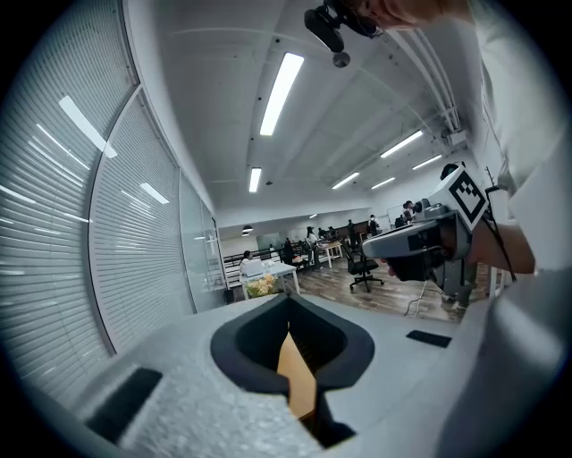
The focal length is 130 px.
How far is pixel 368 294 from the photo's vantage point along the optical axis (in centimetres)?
201.8

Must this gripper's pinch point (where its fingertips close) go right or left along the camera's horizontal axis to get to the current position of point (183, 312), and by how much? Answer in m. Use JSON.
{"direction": "left", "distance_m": 0.924}

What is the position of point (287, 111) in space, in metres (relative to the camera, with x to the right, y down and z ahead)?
(0.022, -2.353, 2.219)

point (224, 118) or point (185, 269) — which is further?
point (224, 118)

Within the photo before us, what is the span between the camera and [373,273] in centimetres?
287.9

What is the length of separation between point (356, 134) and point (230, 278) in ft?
21.030

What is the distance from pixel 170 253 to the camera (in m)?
0.961

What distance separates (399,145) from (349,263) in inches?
126.82

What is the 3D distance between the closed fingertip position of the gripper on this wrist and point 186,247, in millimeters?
1731

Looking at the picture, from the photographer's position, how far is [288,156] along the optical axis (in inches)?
148.15

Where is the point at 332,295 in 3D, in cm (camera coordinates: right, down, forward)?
(92.0, 136.2, 247.0)

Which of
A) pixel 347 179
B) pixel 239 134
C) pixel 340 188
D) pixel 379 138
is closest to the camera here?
pixel 239 134

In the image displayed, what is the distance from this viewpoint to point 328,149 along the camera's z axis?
3691mm

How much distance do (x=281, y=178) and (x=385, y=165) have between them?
4.567 meters

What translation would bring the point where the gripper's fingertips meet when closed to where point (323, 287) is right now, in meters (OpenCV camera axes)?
(0.870, 1.371, 2.896)

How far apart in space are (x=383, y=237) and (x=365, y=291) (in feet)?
8.932

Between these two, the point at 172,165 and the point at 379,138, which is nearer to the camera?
the point at 172,165

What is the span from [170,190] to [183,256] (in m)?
0.699

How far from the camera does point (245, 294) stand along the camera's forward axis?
2094 millimetres

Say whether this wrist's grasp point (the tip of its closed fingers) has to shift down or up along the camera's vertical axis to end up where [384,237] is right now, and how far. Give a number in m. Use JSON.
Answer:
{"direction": "up", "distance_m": 0.041}

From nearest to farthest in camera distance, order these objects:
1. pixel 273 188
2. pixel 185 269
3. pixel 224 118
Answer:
pixel 185 269 → pixel 224 118 → pixel 273 188

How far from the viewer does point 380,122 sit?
8.340ft

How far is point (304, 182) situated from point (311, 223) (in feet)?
5.781

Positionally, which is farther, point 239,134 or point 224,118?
point 239,134

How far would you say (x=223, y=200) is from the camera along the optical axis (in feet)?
14.934

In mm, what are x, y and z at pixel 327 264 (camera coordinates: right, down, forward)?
(1580, 1393, 4945)

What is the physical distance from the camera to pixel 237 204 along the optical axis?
15.456 feet
